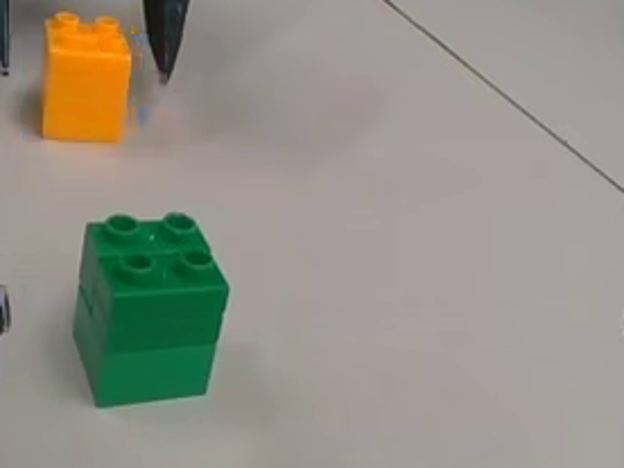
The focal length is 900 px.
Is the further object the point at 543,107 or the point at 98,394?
the point at 543,107

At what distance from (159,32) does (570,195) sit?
194 millimetres

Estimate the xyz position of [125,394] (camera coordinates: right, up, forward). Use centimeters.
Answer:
(-4.8, -4.2, 23.0)

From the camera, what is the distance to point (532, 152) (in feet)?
1.442

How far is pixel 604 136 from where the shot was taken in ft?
1.582

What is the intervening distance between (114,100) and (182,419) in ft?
0.486

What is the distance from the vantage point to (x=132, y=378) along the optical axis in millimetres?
227

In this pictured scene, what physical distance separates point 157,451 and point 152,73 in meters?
0.227

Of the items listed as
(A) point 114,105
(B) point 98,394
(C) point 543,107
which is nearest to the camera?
(B) point 98,394

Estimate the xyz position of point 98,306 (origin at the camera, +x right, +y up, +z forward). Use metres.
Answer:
(-0.054, -0.018, 0.224)

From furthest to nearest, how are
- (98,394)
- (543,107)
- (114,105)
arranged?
(543,107) → (114,105) → (98,394)

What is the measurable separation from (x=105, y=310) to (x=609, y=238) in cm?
23.8

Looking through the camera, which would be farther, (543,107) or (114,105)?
(543,107)

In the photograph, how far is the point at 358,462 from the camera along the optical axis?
0.234m

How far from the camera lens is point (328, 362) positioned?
0.871 ft

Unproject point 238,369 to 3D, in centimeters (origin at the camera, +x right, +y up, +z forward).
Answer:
(-2.1, -3.8, 25.4)

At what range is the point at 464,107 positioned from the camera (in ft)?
1.543

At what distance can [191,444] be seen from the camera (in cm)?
22.6

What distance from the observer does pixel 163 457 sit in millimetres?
220

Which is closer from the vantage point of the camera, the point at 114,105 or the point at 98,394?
the point at 98,394

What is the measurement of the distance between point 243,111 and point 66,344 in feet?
0.588

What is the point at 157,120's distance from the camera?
1.212ft

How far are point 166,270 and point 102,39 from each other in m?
0.139
